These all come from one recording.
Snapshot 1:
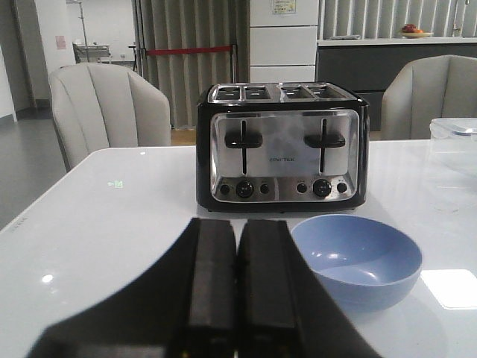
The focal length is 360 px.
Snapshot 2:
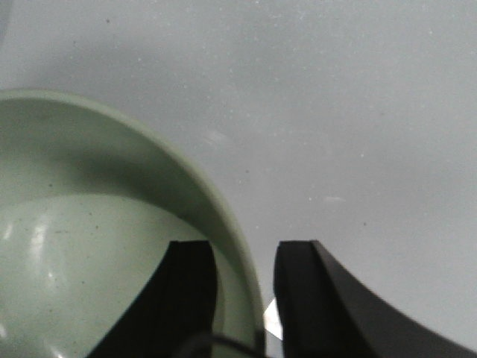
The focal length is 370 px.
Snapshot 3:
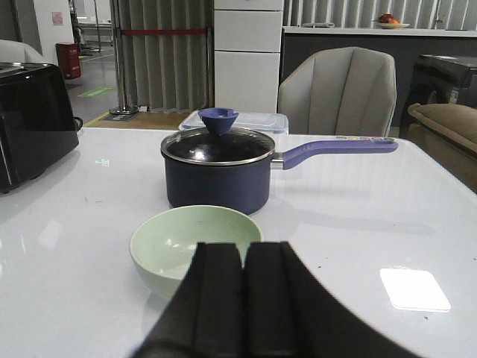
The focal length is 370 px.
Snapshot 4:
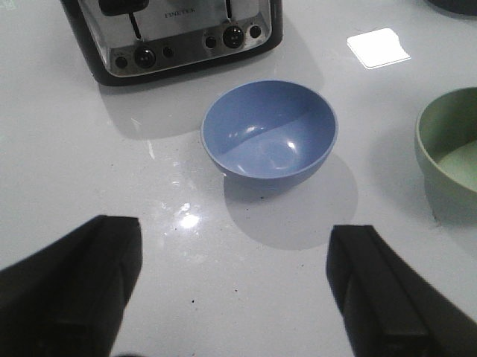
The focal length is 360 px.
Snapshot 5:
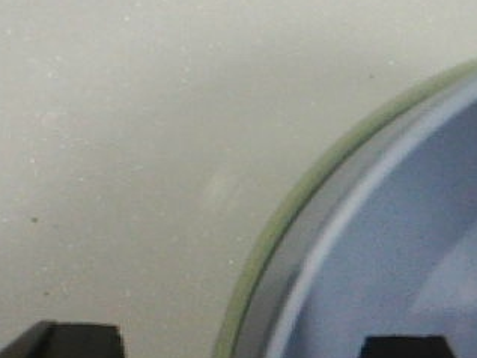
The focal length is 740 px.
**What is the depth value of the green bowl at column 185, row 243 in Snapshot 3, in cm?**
44.9 cm

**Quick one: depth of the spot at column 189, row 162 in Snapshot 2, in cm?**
15.7 cm

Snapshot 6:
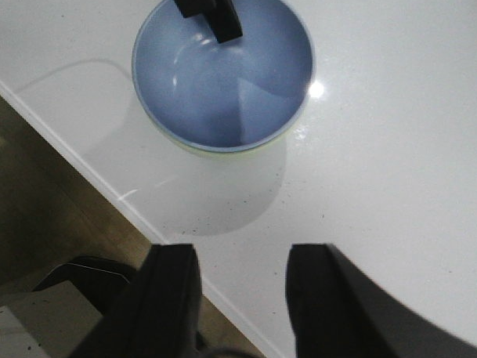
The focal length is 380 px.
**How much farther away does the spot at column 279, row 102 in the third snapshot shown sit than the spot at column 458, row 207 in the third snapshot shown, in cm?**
100.4 cm

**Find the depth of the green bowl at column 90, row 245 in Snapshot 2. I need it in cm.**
15.0 cm

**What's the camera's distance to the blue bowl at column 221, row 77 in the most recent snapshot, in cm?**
34.0 cm

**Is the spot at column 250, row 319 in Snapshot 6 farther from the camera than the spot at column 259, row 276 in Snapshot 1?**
Yes

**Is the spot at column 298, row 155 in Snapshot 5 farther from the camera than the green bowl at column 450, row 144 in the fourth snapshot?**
No

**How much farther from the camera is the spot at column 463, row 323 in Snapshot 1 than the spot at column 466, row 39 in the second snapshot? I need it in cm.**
21.1 cm

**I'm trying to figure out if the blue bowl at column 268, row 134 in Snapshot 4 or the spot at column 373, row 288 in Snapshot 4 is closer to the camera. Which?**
The spot at column 373, row 288 in Snapshot 4

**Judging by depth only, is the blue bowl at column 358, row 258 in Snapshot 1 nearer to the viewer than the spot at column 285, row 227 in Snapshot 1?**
No

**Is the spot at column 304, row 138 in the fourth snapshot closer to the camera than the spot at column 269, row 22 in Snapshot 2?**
No

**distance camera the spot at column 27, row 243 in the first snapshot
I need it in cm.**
51.1 cm

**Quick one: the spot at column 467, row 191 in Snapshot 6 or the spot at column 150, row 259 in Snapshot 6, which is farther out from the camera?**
The spot at column 467, row 191 in Snapshot 6

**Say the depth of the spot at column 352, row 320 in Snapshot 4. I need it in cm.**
8.9 cm

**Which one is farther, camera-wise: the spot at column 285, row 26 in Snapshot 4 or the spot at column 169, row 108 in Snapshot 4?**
The spot at column 285, row 26 in Snapshot 4

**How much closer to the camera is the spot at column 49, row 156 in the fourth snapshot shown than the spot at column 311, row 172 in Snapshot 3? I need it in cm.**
26.2 cm

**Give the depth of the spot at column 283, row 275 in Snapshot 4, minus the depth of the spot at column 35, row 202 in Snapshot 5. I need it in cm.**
15.1 cm

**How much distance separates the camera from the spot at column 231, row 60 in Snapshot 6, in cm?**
34.2 cm

